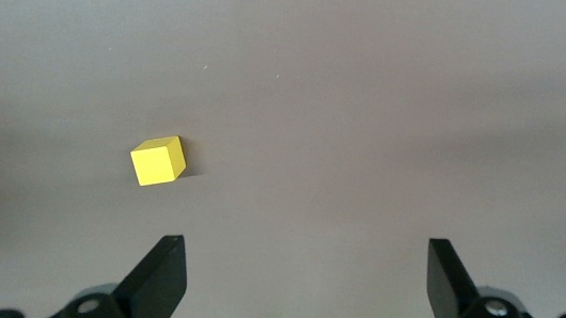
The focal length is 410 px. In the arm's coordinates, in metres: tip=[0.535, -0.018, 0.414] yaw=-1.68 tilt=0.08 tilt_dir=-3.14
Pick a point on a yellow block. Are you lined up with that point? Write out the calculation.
Yellow block: at (158, 160)
Where the gripper would land: (324, 84)
Gap right in the image ≈ -0.217 m
Gap up in the image ≈ -0.091 m
Image right, in the arm's axes = (cos(yaw), sin(yaw)) = (cos(-1.68), sin(-1.68)) = (-0.109, -0.994)
Image up, in the arm's axes = (-sin(yaw), cos(yaw)) = (0.994, -0.109)
Move = gap right × image right + gap up × image up = -0.217 × (-0.109, -0.994) + (-0.091) × (0.994, -0.109) = (-0.067, 0.226) m
Target = tip + move = (0.535, -0.018) + (-0.067, 0.226) = (0.468, 0.208) m
Length of the move = √((-0.067)² + 0.226²) = 0.236 m
Lined up (within 0.02 m)? 0.236 ≥ 0.02, so no
